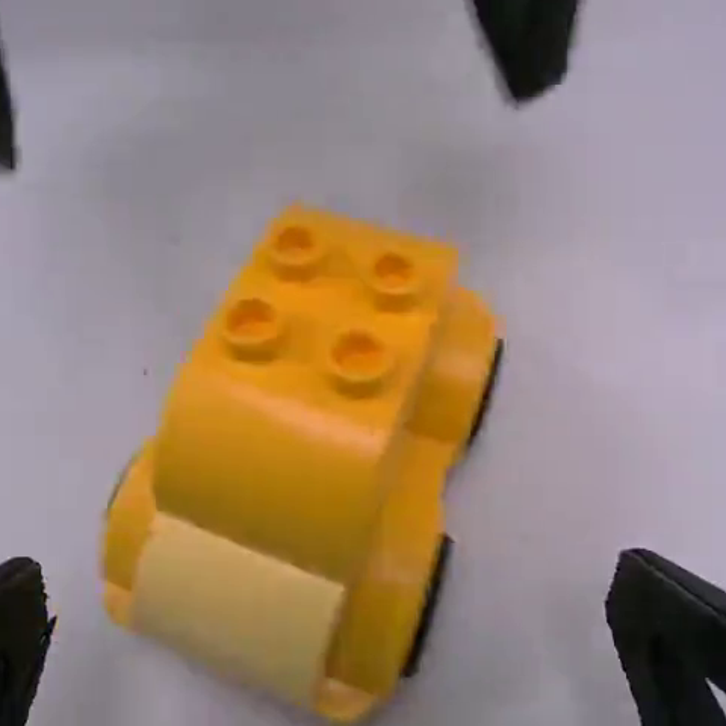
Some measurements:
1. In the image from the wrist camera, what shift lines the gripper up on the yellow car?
0.2 inches to the left and 1.0 inches up.
